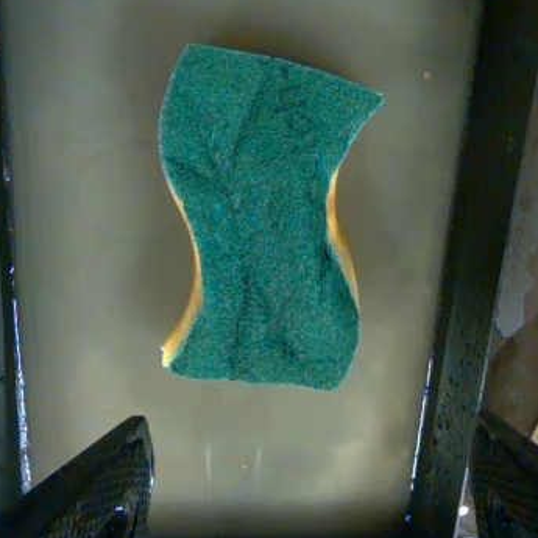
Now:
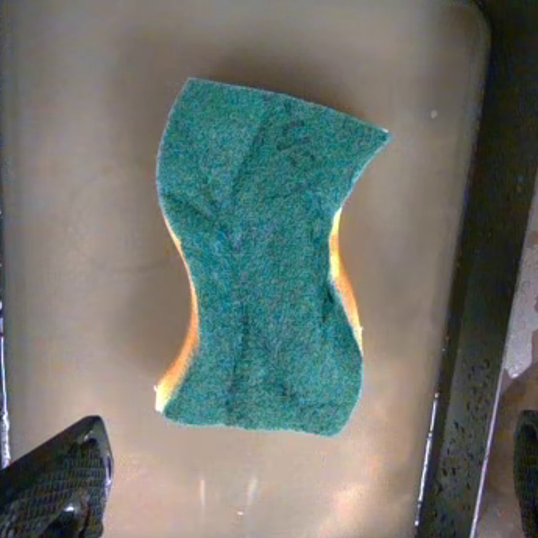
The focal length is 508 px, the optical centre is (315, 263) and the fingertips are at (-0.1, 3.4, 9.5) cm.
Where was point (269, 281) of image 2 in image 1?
[269, 241]
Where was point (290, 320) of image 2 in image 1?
[290, 278]
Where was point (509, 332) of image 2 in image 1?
[499, 293]
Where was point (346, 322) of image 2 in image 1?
[343, 280]
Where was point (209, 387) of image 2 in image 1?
[213, 343]
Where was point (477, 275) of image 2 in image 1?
[470, 236]
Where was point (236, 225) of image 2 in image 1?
[236, 187]
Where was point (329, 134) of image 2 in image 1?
[325, 98]
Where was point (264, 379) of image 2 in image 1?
[265, 336]
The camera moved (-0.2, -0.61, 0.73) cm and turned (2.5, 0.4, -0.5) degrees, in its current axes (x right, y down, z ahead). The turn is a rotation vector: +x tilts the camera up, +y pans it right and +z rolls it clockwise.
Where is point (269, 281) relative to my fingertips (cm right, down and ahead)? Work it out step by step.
Same point in image 1: (269, 241)
Lens distortion: small
Corrected for the turn = (269, 241) rotated by (-2.5, -0.4, 0.5) degrees = (266, 263)
Parallax in y = 263 - 281 = -18 px
Pixels from centre = 263 - 263 = 0 px
Depth = (focal length * move down - pixels from centre * move ahead) / parallax = (508 * (-0.61) - 0 * 0.73) / (-18) = (-309.88 - 0) / (-18) = -309.88 / (-18) = 17.2 cm
Right of the camera = (x - centre x) * depth / focal length = (269 - 315) * 17.2 / 508 = -1.6 cm
Down from the camera = (y - centre y) * depth / focal length = (281 - 263) * 17.2 / 508 = 0.6 cm
From the fingertips = (right, down, depth) - fingertips = (-1.6, 0.6, 17.2) - (-0.1, 3.4, 9.5) = (-1.5, -2.8, 7.7) cm
Would closing now pinch that exact spot? no
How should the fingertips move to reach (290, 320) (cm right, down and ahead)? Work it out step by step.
Same point in image 1: (290, 278)
Lens distortion: small
Corrected for the turn = (290, 278) rotated by (-2.5, -0.4, 0.5) degrees = (286, 300)
Parallax in y = 300 - 320 = -20 px
Pixels from centre = 300 - 263 = 37 px
Depth = (focal length * move down - pixels from centre * move ahead) / parallax = (508 * (-0.61) - 37 * 0.73) / (-20) = (-309.88 - 27.01) / (-20) = -336.89 / (-20) = 16.8 cm
Right of the camera = (x - centre x) * depth / focal length = (290 - 315) * 16.8 / 508 = -0.8 cm
Down from the camera = (y - centre y) * depth / focal length = (320 - 263) * 16.8 / 508 = 1.9 cm
From the fingertips = (right, down, depth) - fingertips = (-0.8, 1.9, 16.8) - (-0.1, 3.4, 9.5) = (-0.7, -1.5, 7.3) cm
Would closing now pinch that exact spot? no
